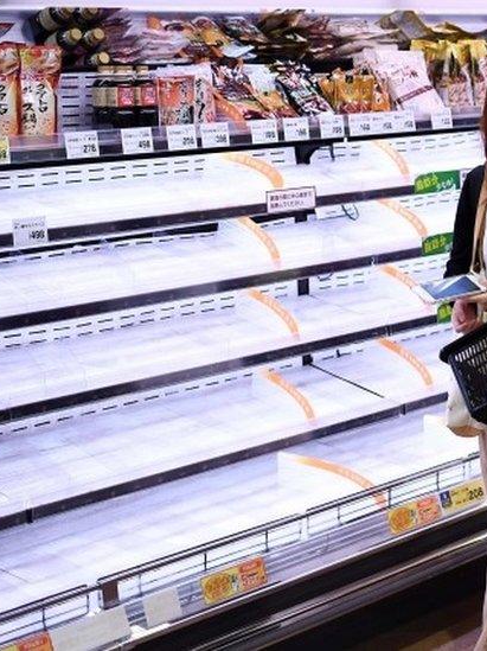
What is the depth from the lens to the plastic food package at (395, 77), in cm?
401.6
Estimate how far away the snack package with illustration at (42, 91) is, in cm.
317.0
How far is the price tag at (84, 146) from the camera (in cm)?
306.7
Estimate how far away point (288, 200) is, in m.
3.54
